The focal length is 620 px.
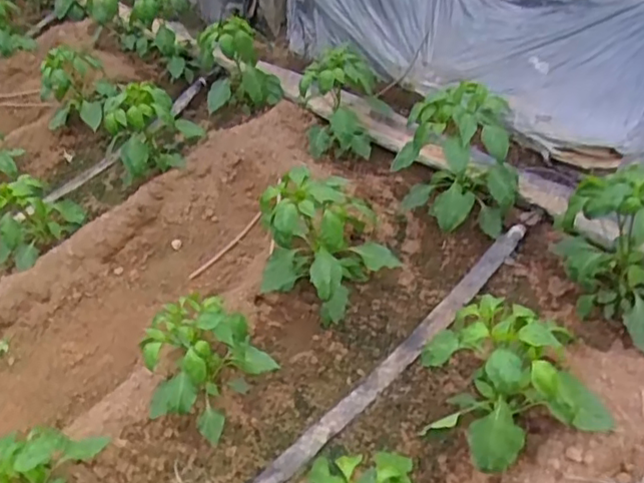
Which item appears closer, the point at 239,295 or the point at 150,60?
the point at 239,295

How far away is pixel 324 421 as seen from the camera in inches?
60.88

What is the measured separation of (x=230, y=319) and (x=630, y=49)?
6.105 feet

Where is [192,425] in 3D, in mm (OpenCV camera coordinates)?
(-330, 469, 1555)

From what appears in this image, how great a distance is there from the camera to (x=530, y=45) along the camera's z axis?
222.1 centimetres

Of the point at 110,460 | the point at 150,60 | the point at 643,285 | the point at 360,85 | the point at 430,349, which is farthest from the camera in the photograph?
the point at 150,60

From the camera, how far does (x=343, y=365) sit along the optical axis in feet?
5.38

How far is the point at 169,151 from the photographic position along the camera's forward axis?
2038mm

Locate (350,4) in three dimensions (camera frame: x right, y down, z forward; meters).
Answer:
(0.093, -0.791, 2.068)

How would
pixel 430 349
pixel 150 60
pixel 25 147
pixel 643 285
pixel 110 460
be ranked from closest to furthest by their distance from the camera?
pixel 430 349 → pixel 110 460 → pixel 643 285 → pixel 25 147 → pixel 150 60

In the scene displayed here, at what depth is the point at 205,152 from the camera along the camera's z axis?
79.69 inches

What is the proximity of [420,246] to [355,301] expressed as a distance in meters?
0.30

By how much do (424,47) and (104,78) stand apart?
1.17 meters

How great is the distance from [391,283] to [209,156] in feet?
2.43

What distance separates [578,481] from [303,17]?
5.535ft

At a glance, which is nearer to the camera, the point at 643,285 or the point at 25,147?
the point at 643,285

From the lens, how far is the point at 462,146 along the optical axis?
1701 mm

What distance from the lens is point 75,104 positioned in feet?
7.31

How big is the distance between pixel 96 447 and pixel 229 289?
57.0cm

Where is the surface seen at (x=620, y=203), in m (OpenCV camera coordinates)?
(0.710, -0.090, 1.514)

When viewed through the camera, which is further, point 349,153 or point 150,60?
point 150,60

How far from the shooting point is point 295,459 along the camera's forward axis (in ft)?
4.89

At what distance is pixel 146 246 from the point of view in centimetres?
198.2
